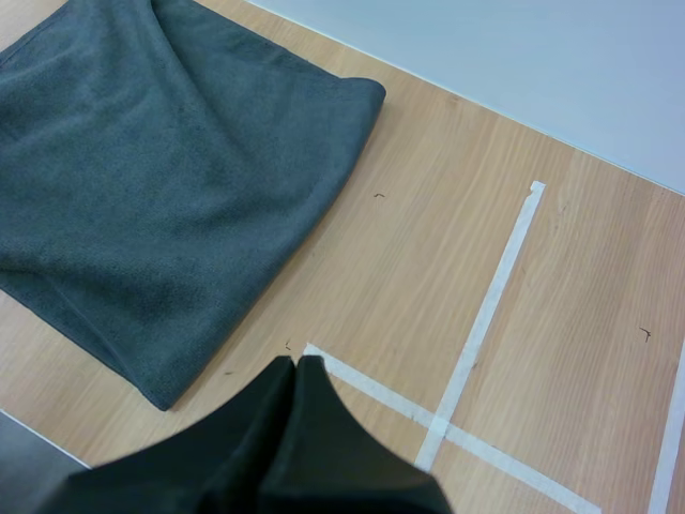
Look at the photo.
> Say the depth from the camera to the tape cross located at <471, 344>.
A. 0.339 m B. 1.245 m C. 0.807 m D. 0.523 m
A
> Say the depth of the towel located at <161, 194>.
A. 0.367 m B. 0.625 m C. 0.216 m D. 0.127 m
A
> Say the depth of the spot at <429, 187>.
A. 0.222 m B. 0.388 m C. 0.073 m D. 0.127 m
B
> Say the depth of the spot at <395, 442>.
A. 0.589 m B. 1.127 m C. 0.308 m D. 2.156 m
C
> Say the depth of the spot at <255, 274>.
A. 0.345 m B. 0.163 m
A
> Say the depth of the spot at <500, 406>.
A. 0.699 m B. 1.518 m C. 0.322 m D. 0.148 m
C
